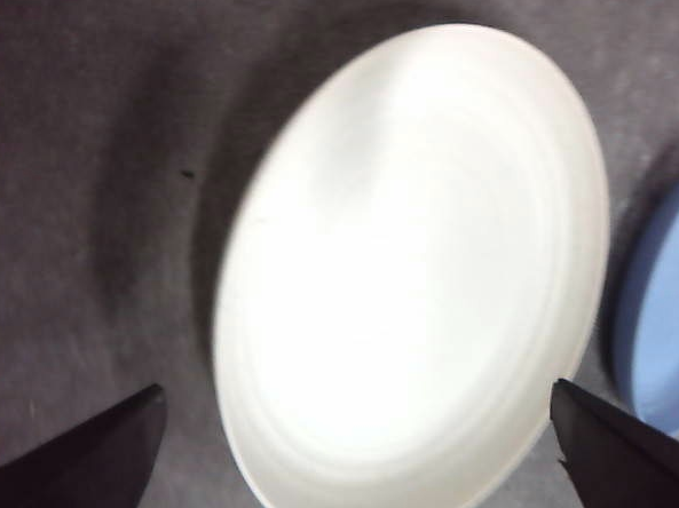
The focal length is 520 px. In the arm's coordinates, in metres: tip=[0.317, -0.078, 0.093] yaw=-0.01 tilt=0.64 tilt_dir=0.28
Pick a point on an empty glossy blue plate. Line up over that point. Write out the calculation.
Empty glossy blue plate: pixel (673, 317)
Where the gripper would land: (252, 331)
Gap right in the image ≈ 0.318 m
Gap up in the image ≈ -0.051 m, after correcting for the viewing angle (in raw pixels, the point is above the landing spot)
Image right, in the arm's axes = (cos(yaw), sin(yaw)) = (cos(-0.01), sin(-0.01)) = (1.000, -0.010)
Image up, in the arm's axes = (-sin(yaw), cos(yaw)) = (0.010, 1.000)
Move = gap right × image right + gap up × image up = 0.318 × (1.000, -0.010) + (-0.051) × (0.010, 1.000) = (0.317, -0.054) m
Target = tip + move = (0.317, -0.078) + (0.317, -0.054) = (0.634, -0.132) m
Length of the move = √(0.317² + (-0.054)²) = 0.322 m
Lined up before moving (within 0.02 m)? 0.322 ≥ 0.02, so no
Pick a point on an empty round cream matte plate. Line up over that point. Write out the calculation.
Empty round cream matte plate: pixel (416, 284)
Where the gripper would land: (252, 331)
Gap right in the image ≈ 0.079 m
Gap up in the image ≈ 0.005 m
Image right, in the arm's axes = (cos(yaw), sin(yaw)) = (cos(-0.01), sin(-0.01)) = (1.000, -0.010)
Image up, in the arm's axes = (-sin(yaw), cos(yaw)) = (0.010, 1.000)
Move = gap right × image right + gap up × image up = 0.079 × (1.000, -0.010) + 0.005 × (0.010, 1.000) = (0.079, 0.004) m
Target = tip + move = (0.317, -0.078) + (0.079, 0.004) = (0.396, -0.074) m
Length of the move = √(0.079² + 0.004²) = 0.079 m
Lined up before moving (within 0.02 m)? 0.079 ≥ 0.02, so no
